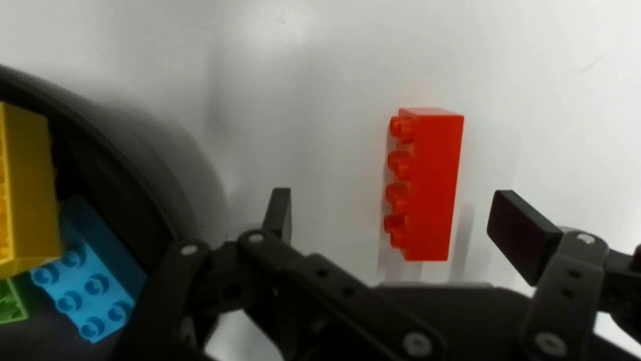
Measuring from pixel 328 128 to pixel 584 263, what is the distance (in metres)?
0.112

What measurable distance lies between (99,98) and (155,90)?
2.6cm

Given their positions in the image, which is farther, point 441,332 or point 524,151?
point 524,151

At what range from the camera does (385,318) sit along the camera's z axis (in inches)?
2.88

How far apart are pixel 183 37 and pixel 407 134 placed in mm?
106

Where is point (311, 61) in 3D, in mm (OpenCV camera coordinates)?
(-5, -54, 165)

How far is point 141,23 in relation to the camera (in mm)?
160

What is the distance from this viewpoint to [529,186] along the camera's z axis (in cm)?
18.4

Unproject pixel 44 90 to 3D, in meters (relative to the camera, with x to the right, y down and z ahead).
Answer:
(-0.080, -0.026, 0.106)

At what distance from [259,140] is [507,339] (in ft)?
0.428

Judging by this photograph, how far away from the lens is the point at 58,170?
0.169 metres

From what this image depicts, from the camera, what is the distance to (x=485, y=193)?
18.5cm

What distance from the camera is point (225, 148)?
17.6 cm

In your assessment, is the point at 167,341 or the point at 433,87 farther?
the point at 433,87

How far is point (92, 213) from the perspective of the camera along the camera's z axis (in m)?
0.175

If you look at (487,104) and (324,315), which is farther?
(487,104)

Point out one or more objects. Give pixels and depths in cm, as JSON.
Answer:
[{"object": "blue block", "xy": [93, 304], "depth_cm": 17.0}, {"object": "red block", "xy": [435, 186], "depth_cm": 15.1}]

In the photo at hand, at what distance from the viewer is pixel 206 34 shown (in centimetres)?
16.1
